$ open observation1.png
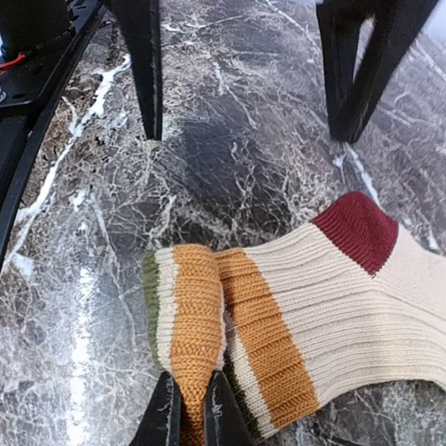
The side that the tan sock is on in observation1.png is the right.
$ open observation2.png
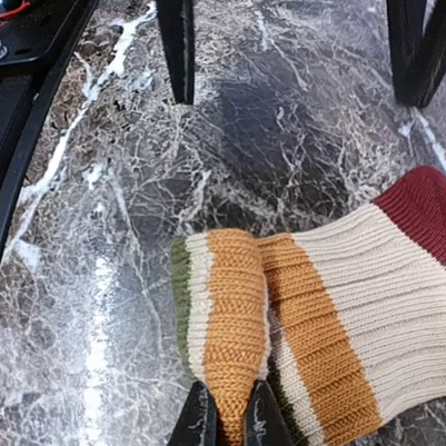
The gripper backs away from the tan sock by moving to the left.
